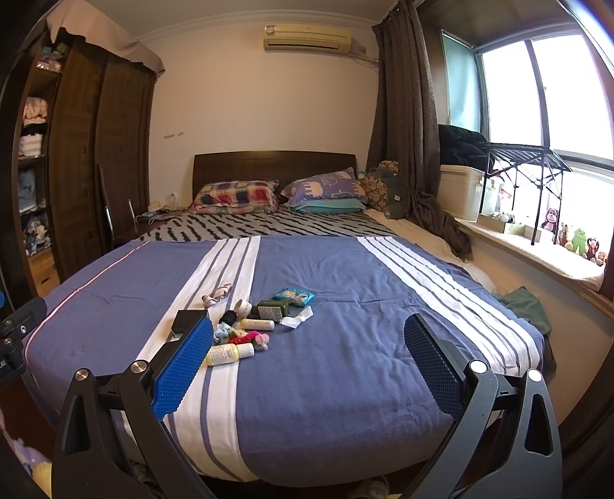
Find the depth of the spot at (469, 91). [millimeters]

about 1298 millimeters

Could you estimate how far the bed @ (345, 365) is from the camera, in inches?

about 13.8 inches

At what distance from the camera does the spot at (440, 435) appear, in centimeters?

about 25.0 centimeters

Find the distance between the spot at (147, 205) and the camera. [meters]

about 1.970 meters

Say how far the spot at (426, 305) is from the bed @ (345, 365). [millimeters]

about 317 millimeters

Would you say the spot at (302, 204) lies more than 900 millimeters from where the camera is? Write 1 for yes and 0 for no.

1

